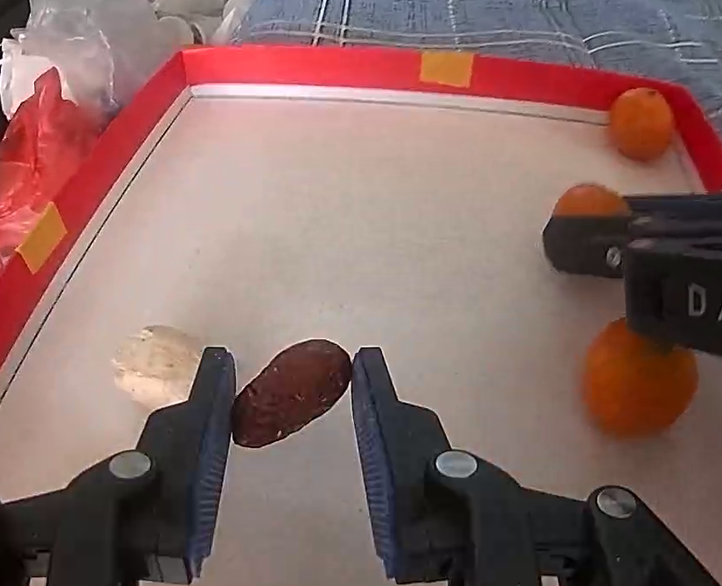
[request] So how far away from us is point x=524, y=370 in this picture? I need it in m.
[reply] 0.16 meters
[request] From where the camera stands, is point x=79, y=213 or point x=376, y=570 closer?
[reply] point x=376, y=570
[request] Which of point x=152, y=355 and point x=250, y=102 is the camera farther from?
[reply] point x=250, y=102
[request] camera to point x=165, y=391 distance pls
I need it in m.
[reply] 0.13 meters
[request] Looking at this photo, what's the depth of point x=295, y=66? I need it in m.
[reply] 0.24 meters
[request] What's the distance between point x=524, y=370 and point x=165, y=391? I need it in m.
[reply] 0.10 meters
